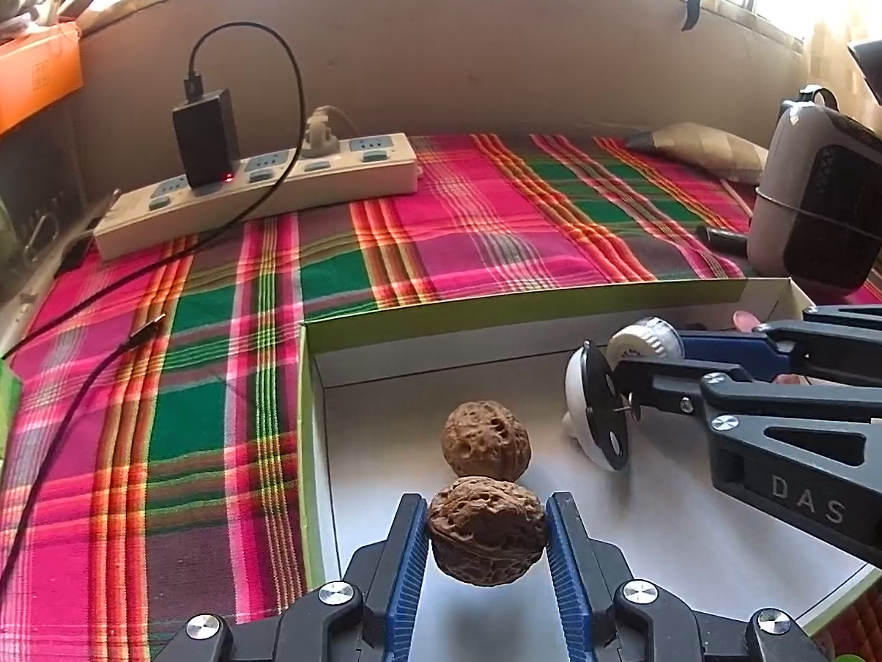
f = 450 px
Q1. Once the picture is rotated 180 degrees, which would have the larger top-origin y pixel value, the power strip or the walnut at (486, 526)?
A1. The power strip

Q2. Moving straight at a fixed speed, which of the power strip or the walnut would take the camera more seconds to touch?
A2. The power strip

